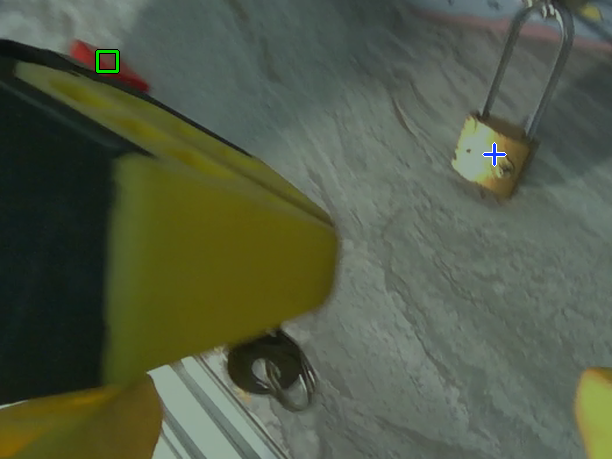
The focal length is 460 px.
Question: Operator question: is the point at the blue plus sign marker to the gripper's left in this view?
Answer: No

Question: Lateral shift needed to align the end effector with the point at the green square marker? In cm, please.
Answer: 18.7 centimetres left

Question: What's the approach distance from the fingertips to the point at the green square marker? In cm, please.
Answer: 27.2 centimetres

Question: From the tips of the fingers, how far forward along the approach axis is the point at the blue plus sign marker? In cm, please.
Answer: 10.6 centimetres

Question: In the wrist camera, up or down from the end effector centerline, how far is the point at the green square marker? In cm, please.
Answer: 3.3 centimetres up

